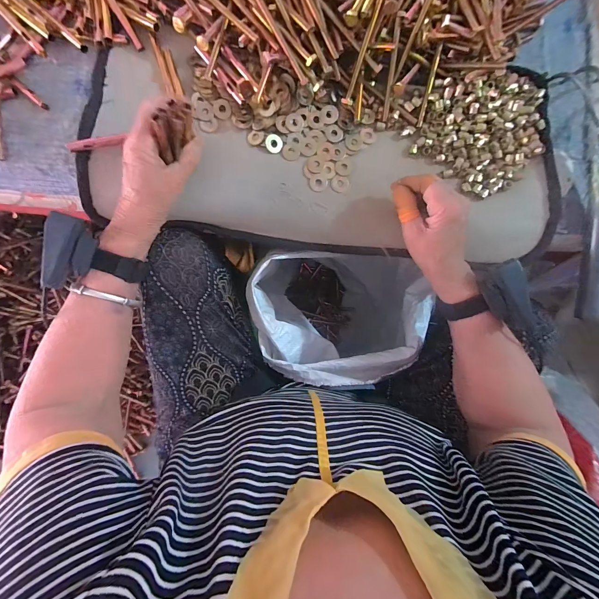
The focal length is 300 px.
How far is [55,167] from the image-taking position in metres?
0.346

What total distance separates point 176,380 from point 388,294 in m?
0.476

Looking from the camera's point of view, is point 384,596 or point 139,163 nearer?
point 384,596

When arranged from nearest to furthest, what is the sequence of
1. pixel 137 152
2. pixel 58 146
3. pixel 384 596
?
pixel 384 596, pixel 137 152, pixel 58 146

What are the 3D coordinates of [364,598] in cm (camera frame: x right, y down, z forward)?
(3.9, 17.7, 17.8)

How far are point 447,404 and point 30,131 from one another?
615 mm

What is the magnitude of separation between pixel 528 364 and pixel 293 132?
15.52 inches

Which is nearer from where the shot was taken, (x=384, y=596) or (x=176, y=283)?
(x=384, y=596)

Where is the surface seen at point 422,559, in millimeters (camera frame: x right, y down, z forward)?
(76, 161, 186)

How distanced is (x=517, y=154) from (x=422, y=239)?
0.174 metres

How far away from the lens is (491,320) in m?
0.337

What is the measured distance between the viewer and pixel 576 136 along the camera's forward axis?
37.5 cm

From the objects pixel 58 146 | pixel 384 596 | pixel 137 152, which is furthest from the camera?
pixel 58 146

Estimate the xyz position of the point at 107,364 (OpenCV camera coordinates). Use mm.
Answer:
(-199, 68, 313)

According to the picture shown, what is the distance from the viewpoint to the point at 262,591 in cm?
17.2

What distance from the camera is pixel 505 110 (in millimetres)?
356

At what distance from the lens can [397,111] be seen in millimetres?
363

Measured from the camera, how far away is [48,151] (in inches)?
13.51

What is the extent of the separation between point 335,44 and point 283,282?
17.82 inches

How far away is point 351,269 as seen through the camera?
71.2cm

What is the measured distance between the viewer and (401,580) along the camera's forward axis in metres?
0.187

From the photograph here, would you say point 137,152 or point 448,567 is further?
point 137,152

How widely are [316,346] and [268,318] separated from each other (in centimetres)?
10.6
